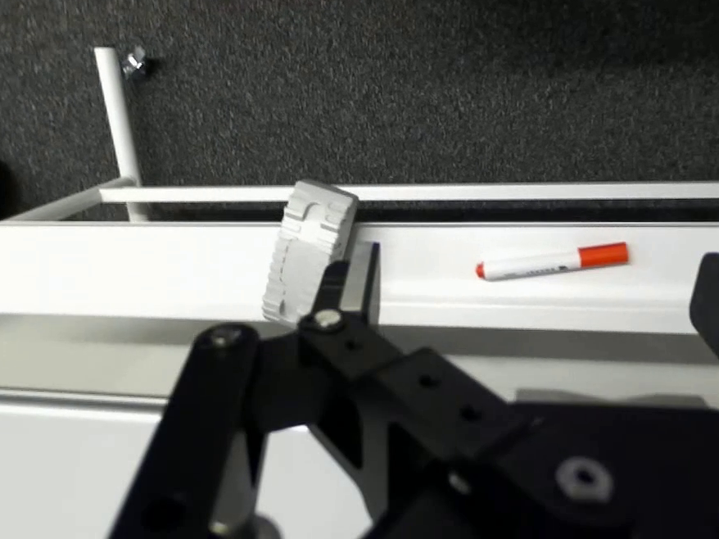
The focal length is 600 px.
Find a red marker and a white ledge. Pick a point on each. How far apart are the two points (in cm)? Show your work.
Red marker: at (552, 261), depth ≈ 53.1 cm
White ledge: at (83, 269), depth ≈ 63.0 cm
Difference in the image plane ≈ 47.1 cm
Depth difference = 63.0 − 53.1 = 9.9 cm
Straight-line distance = √(difference in the image plane² + depth difference²) = √(47.1² + 9.9²) = 48.1 cm
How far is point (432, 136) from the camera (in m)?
1.174
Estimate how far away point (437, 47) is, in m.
1.116
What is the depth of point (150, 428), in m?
0.368
